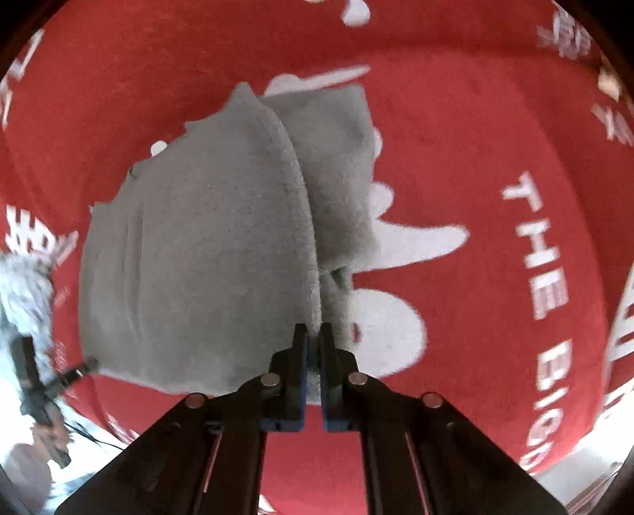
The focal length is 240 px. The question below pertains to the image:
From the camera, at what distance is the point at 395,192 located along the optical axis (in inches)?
6.06

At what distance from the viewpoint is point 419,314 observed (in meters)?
0.136

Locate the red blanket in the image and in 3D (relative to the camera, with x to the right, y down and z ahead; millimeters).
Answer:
[456,139], at (114, -103, 146)

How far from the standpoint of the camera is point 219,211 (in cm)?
17.0

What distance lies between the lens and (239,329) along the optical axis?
0.514 feet

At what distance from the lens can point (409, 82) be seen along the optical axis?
0.167 metres

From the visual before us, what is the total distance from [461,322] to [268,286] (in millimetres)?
123

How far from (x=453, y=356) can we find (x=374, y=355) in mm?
51

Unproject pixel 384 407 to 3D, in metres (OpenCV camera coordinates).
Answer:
(0.023, 0.043, 0.065)

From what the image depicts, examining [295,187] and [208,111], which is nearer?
[295,187]

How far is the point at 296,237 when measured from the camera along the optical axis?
5.62 inches

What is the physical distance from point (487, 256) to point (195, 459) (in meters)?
0.177

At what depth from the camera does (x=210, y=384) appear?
6.40 inches

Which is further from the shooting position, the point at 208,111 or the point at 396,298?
the point at 208,111

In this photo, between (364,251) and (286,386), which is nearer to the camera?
(286,386)

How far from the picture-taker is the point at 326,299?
144mm

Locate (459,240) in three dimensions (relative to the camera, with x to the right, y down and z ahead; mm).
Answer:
(95, -19, 135)

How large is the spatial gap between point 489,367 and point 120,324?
13.65 inches
